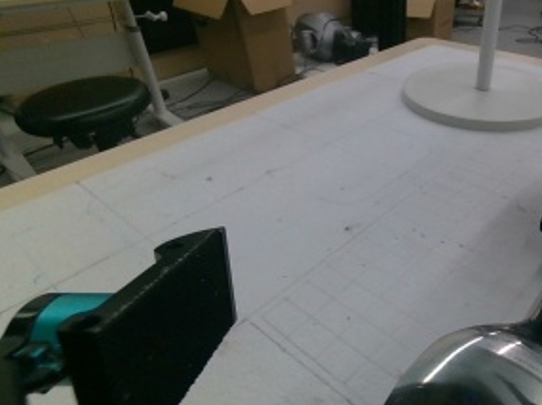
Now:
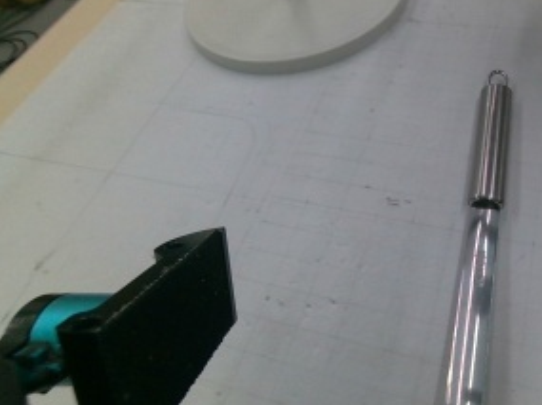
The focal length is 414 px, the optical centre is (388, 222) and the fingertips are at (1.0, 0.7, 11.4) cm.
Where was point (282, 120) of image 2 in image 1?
[451, 149]
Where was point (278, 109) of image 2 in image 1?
[450, 143]
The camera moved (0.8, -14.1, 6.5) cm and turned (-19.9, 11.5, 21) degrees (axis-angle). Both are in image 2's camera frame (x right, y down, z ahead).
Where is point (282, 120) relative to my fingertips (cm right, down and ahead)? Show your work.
Match in image 1: (451, 149)
Lens distortion: small
Without the rotation = (451, 149) rotated by (19.9, -11.5, -21) degrees = (308, -18)
Parallax in y = -18 − 120 = -138 px
Pixels from centre = -18 − 222 = -240 px
Depth = (focal length × move down − pixels from centre × move ahead) / parallax = (414 × (-14.1) − (-240) × 6.5) / (-138) = (-5837.4 − (-1560)) / (-138) = -4277.4 / (-138) = 31.0 cm
Right of the camera = (x − centre x) × depth / focal length = (282 − 388) × 31.0 / 414 = -7.9 cm
Down from the camera = (y − centre y) × depth / focal length = (120 − 222) × 31.0 / 414 = -7.6 cm
Offset = (right, down, depth) − fingertips = (-7.9, -7.6, 31.0) − (1.0, 0.7, 11.4) = (-8.9, -8.3, 19.6) cm
Would closing now pinch that exact spot? no
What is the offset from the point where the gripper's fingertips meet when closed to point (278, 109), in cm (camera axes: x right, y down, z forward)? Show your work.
Match in image 1: (450, 143)
Lens distortion: small
Without the rotation = (450, 143) rotated by (19.9, -11.5, -21) degrees = (304, -25)
Parallax in y = -25 − 109 = -134 px
Pixels from centre = -25 − 222 = -247 px
Depth = (focal length × move down − pixels from centre × move ahead) / parallax = (414 × (-14.1) − (-247) × 6.5) / (-134) = (-5837.4 − (-1605.5)) / (-134) = -4231.9 / (-134) = 31.6 cm
Right of the camera = (x − centre x) × depth / focal length = (278 − 388) × 31.6 / 414 = -8.4 cm
Down from the camera = (y − centre y) × depth / focal length = (109 − 222) × 31.6 / 414 = -8.6 cm
Offset = (right, down, depth) − fingertips = (-8.4, -8.6, 31.6) − (1.0, 0.7, 11.4) = (-9.4, -9.3, 20.2) cm
Would closing now pinch that exact spot? no
